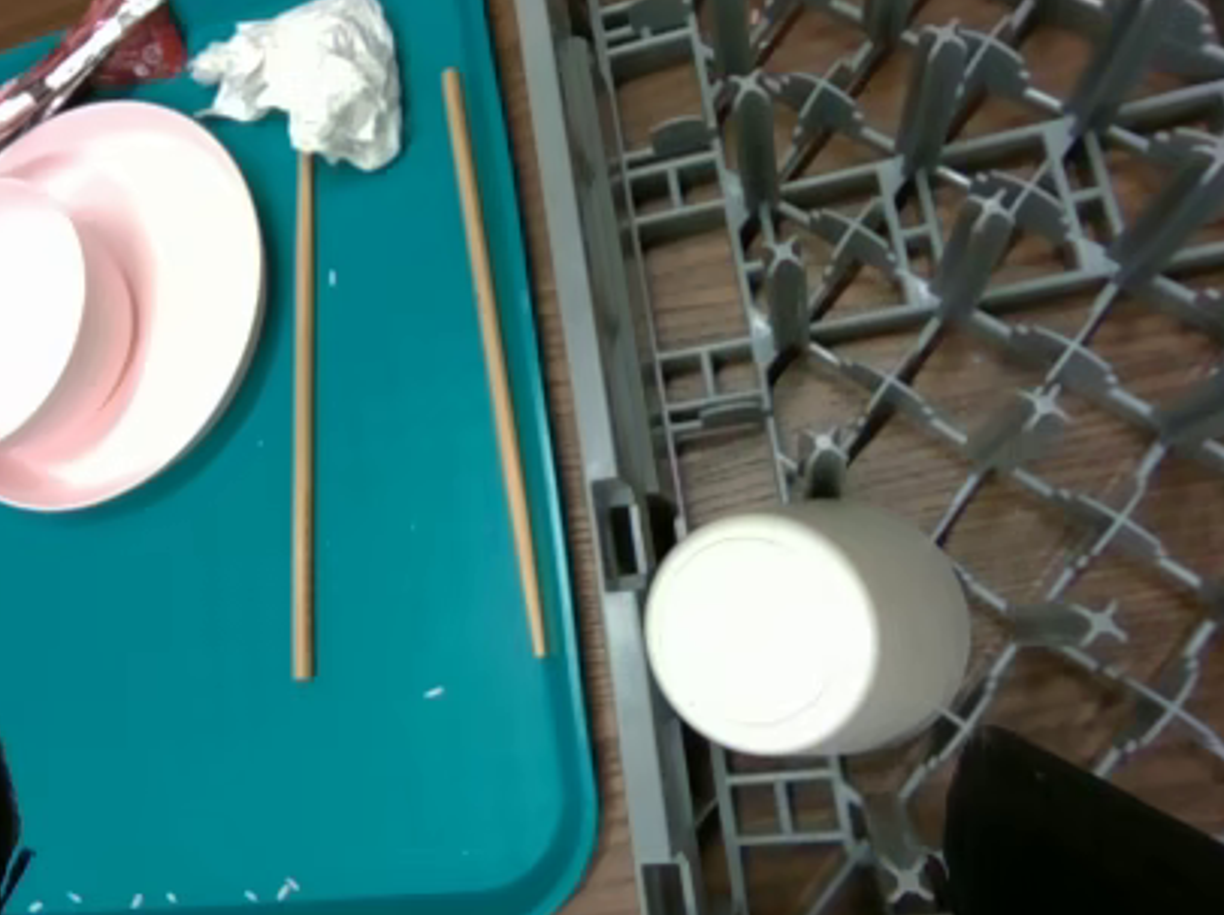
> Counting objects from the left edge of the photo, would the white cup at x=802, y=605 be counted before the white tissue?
No
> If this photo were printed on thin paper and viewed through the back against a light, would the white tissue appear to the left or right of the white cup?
Right
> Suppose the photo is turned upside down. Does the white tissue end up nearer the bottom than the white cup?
Yes
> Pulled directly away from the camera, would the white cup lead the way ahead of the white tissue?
No
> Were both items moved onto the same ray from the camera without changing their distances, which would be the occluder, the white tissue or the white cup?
The white cup
